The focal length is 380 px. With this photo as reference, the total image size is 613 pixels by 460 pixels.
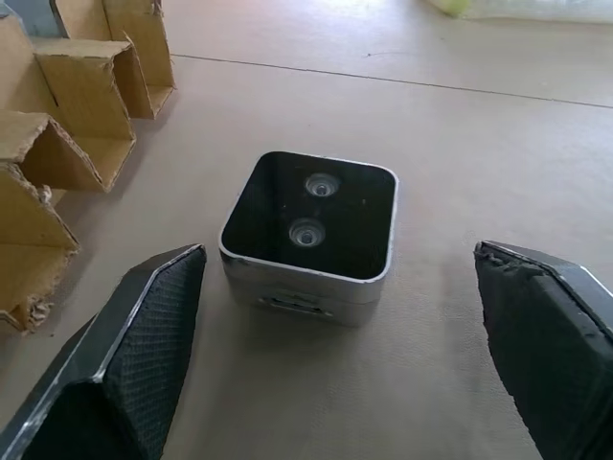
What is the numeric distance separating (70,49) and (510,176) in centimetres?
15.1

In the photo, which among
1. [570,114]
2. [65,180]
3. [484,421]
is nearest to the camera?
[484,421]

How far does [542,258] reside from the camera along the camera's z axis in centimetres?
7.7

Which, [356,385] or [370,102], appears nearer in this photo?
[356,385]

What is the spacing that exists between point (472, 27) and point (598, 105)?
87 millimetres

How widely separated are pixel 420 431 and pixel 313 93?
13.6 cm

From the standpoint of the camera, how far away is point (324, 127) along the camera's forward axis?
15.0cm

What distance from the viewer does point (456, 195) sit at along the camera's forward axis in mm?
128

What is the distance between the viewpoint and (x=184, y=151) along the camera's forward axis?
138 millimetres

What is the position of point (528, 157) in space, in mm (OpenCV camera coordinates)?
(86, -27, 143)

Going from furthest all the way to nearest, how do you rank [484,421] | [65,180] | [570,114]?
1. [570,114]
2. [65,180]
3. [484,421]

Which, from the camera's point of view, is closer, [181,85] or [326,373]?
[326,373]

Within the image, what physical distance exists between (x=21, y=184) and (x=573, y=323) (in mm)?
116

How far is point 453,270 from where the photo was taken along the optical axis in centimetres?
10.9

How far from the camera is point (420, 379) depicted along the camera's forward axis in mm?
90

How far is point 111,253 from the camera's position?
10.7 cm

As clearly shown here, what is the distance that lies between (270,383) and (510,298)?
0.056m

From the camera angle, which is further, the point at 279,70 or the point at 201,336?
the point at 279,70

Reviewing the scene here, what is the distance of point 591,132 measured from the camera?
0.510 ft

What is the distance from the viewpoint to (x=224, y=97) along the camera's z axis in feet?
0.536

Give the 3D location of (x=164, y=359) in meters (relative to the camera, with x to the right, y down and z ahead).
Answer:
(-0.026, 0.025, 0.071)

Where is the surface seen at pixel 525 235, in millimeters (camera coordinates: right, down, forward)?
(69, 2, 117)

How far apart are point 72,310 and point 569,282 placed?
11.0 centimetres
